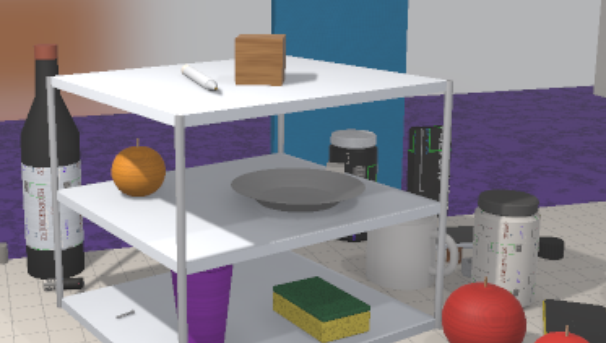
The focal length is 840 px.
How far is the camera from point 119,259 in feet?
3.764

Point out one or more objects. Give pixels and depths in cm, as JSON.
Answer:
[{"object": "cube", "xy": [260, 59], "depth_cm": 86.0}, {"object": "sponge", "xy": [320, 309], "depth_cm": 91.3}, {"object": "phone", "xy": [584, 324], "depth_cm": 98.6}]

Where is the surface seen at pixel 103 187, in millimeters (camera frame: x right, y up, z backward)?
(-233, -20, -968)

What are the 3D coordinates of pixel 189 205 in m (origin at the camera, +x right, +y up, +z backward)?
(-0.123, -0.037, -0.909)

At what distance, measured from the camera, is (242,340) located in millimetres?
902

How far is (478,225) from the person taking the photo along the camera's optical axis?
1028 mm

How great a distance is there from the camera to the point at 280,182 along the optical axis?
3.210ft

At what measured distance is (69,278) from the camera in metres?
1.036

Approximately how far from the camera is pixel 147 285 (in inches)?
40.75

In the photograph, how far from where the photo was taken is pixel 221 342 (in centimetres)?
88.5

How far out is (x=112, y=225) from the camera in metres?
0.841
